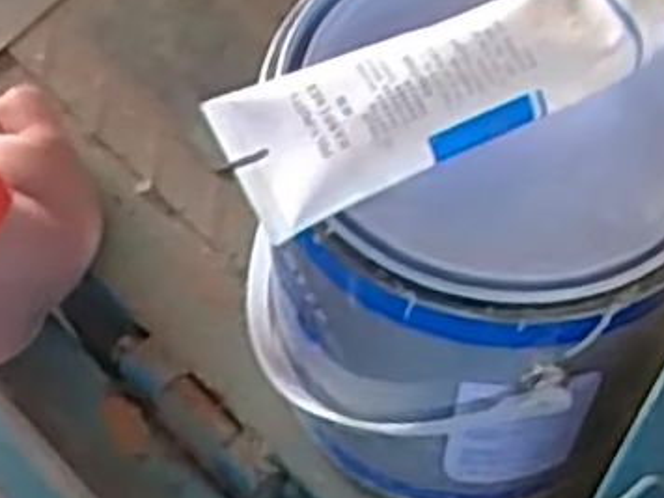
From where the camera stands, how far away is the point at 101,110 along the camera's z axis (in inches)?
24.07

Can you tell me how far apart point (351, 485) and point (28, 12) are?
0.308m

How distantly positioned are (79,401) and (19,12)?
218 millimetres

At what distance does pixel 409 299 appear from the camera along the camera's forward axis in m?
0.372

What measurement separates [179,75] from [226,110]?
9.28 inches

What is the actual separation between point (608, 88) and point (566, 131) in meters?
0.020

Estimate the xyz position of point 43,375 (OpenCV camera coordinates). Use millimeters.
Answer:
(-124, 55, 548)

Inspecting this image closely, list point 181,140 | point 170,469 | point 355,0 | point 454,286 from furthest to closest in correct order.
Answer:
point 181,140 > point 170,469 > point 355,0 > point 454,286

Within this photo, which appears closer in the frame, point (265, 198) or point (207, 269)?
point (265, 198)

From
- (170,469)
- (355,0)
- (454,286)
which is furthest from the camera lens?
(170,469)

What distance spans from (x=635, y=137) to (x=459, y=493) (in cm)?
16.8

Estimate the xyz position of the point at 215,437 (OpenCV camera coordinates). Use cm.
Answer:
(-4.8, 7.8, 52.1)

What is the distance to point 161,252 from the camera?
22.37 inches

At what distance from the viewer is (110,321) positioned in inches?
21.82

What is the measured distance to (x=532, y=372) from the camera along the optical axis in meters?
0.391

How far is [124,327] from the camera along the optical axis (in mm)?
549

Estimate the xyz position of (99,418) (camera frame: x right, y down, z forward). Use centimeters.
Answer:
(-9.9, 7.3, 54.1)

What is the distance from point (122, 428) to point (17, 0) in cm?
24.2

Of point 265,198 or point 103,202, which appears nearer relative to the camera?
point 265,198

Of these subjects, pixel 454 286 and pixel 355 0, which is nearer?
pixel 454 286

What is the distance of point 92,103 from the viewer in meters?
0.615

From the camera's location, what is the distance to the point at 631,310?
1.221 ft

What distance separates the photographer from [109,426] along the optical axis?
1.773 feet
